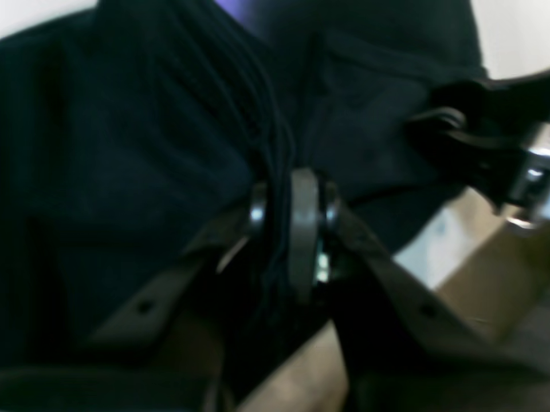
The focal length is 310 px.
Query: What's the 3D distance the surface at <537, 163> to the surface at <425, 31>?
Result: 14.9 centimeters
Query: Judging from the image, how far is the surface at <18, 18> from the surface at <506, 34>?
Result: 41.4 centimeters
Query: I'd like the distance from the camera to the surface at <425, 31>.
Result: 26.1 centimeters
Query: Could you estimate how far the surface at <537, 163> is from the camera?
Result: 18.2 centimeters
